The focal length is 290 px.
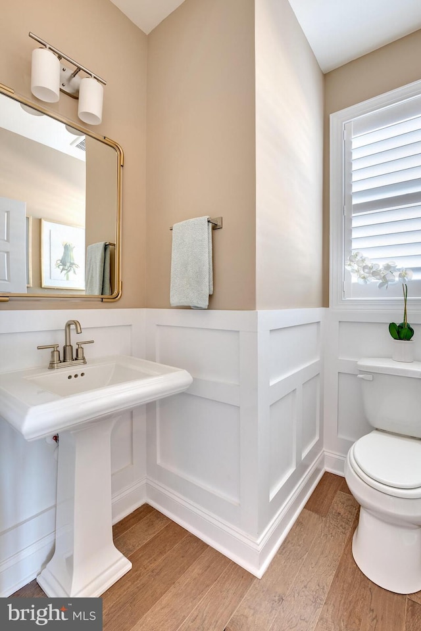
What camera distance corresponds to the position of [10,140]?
1142mm

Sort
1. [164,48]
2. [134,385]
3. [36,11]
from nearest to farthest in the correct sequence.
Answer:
[134,385], [36,11], [164,48]

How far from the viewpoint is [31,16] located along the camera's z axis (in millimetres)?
1204

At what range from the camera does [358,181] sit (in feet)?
6.04

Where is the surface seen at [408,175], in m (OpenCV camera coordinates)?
(1.14, -0.81, 1.69)

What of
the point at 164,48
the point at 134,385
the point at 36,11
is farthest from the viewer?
the point at 164,48

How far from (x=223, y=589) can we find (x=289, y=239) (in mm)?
1553

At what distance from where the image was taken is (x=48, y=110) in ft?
4.09

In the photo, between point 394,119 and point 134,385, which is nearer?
point 134,385

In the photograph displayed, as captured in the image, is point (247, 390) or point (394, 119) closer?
point (247, 390)

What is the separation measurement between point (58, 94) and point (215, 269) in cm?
98

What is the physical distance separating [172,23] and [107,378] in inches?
73.6

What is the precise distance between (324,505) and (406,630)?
0.62m

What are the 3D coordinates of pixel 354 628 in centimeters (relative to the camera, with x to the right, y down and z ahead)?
(50, 110, 102)

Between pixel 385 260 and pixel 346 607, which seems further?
pixel 385 260

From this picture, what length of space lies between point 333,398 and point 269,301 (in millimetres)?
1061

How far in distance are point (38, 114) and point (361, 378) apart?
2.02 meters

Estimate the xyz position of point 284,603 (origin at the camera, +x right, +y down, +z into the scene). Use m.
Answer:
(0.28, 1.09, 1.10)

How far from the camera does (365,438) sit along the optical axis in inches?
58.6

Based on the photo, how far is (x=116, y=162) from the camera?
1.52 metres

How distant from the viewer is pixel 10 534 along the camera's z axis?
1.15 m

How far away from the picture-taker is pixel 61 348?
4.30 ft

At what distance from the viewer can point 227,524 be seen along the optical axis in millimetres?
1322
